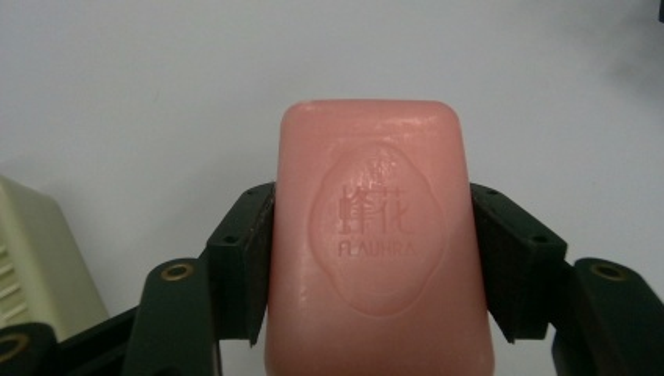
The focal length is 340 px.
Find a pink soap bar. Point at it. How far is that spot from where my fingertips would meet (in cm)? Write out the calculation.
Where the fingertips would meet: at (361, 210), depth ≈ 11.4 cm
Pink soap bar: at (376, 306), depth ≈ 6.8 cm
Forward = object depth - fingertip depth = 6.8 - 11.4 = -4.6 cm
Right of the fingertips ≈ -0.1 cm
Down from the fingertips ≈ 1.6 cm
Distance = sqrt(forward^2 + right^2 + down^2) = sqrt((-4.6)^2 + (-0.1)^2 + 1.6^2) = 4.9 cm
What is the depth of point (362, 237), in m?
0.072
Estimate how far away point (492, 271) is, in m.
0.075
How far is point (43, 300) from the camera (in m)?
0.120
